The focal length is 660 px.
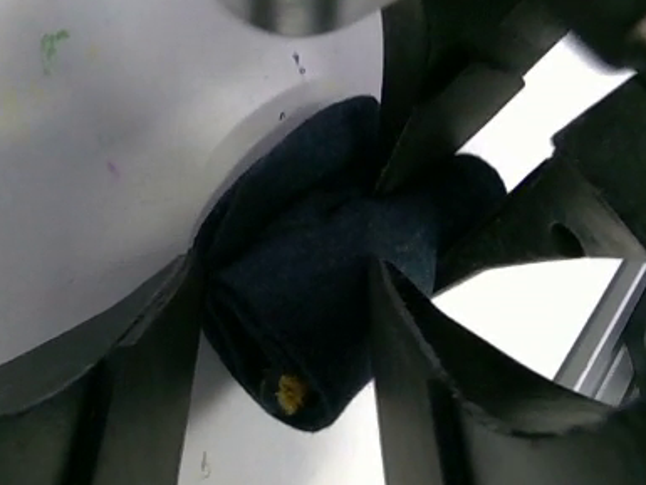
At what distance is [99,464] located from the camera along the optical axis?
0.254ft

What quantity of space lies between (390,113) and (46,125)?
74 millimetres

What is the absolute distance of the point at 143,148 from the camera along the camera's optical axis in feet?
0.49

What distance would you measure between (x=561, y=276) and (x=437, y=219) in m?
0.15

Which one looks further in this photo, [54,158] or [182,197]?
[182,197]

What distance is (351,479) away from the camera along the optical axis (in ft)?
0.68

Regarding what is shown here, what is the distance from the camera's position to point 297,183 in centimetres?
16.8

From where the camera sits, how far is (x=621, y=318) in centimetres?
33.2

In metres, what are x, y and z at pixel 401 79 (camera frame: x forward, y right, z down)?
(0.134, 0.016, -0.034)

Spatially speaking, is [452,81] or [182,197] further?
[182,197]

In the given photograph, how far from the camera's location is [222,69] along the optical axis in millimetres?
163

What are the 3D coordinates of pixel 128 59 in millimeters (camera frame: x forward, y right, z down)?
(145, -44, -42)

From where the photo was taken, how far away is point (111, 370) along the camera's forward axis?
0.08 meters

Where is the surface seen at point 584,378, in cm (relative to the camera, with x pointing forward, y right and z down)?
(30.9, 12.0, 6.2)

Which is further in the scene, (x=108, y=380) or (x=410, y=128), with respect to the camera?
(x=410, y=128)

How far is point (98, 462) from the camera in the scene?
0.252ft

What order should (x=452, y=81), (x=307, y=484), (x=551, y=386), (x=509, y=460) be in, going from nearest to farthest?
1. (x=509, y=460)
2. (x=551, y=386)
3. (x=452, y=81)
4. (x=307, y=484)

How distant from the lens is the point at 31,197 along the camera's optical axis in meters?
0.13

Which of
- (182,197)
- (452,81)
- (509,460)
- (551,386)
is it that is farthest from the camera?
(182,197)

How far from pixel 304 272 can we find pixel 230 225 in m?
0.02

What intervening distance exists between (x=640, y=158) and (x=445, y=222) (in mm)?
92

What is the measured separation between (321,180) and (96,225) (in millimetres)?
58

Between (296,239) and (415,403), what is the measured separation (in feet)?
0.27
